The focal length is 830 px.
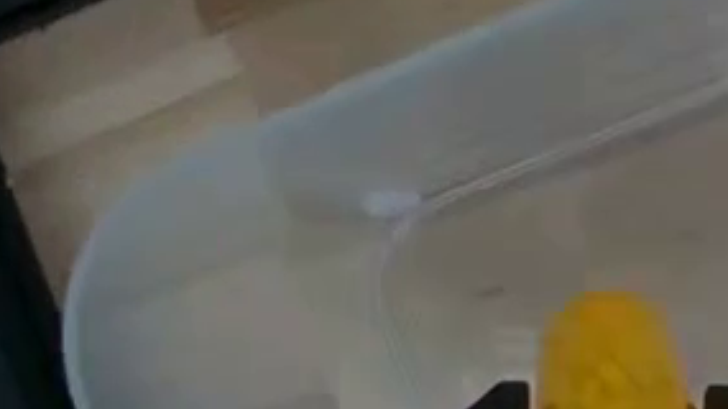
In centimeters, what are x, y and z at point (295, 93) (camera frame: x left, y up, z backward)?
(1.3, 2.3, -18.4)

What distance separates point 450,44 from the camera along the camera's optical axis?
172 millimetres

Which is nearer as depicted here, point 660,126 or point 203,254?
point 660,126

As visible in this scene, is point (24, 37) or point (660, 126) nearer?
point (660, 126)

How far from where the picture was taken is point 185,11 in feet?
0.629

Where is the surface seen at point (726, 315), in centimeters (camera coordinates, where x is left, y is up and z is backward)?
(-7.2, -2.2, -15.5)

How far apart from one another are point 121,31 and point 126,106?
16 mm

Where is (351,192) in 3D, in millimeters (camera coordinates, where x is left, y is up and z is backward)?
(2, 2, -180)

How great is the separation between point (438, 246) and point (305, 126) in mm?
38

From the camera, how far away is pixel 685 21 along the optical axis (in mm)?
156

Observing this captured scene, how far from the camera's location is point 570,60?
16.4cm

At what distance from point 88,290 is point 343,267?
2.38 inches

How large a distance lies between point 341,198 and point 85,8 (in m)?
0.069

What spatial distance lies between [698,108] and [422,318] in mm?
71

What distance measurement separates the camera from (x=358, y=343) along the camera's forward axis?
181mm

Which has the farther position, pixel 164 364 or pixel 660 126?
pixel 164 364

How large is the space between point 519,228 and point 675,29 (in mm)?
50

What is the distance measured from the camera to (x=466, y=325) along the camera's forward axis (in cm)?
17.3

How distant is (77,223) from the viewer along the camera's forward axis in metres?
0.202

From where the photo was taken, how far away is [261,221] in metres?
0.187

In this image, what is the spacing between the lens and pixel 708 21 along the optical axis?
0.508 ft
